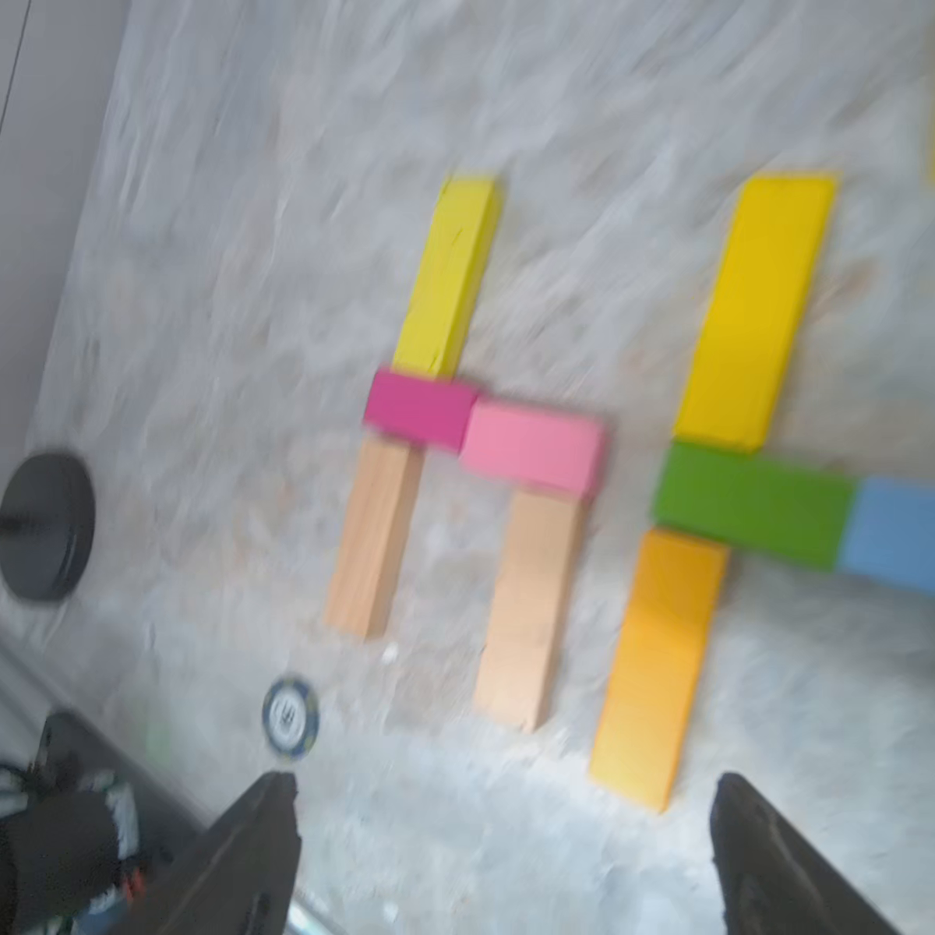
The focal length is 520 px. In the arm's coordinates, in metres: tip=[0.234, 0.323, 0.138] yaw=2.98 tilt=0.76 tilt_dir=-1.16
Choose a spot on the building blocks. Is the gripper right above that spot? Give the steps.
Building blocks: pixel (532, 445)
Where the gripper would land: (639, 687)
Error right in the image ≈ -0.042 m
Error up in the image ≈ 0.089 m
Image right, in the arm's axes = (cos(yaw), sin(yaw)) = (cos(2.98), sin(2.98)) = (-0.987, 0.161)
Image up, in the arm's axes = (-sin(yaw), cos(yaw)) = (-0.161, -0.987)
Move = error right * image right + error up * image up = -0.042 * (-0.987, 0.161) + 0.089 * (-0.161, -0.987) = (0.027, -0.095) m
New position = tip + move = (0.234, 0.323) + (0.027, -0.095) = (0.261, 0.228) m
Distance to move = sqrt(0.027^2 + (-0.095)^2) = 0.099 m
Lined up (within 0.02 m)? 0.099 >= 0.02, so no
